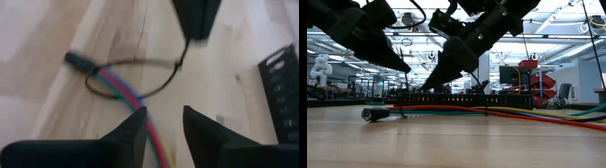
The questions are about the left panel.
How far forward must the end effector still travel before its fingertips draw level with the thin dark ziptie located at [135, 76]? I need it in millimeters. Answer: 70 mm along the approach axis.
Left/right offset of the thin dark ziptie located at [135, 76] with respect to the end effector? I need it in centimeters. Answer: Maybe 2.8 cm left.
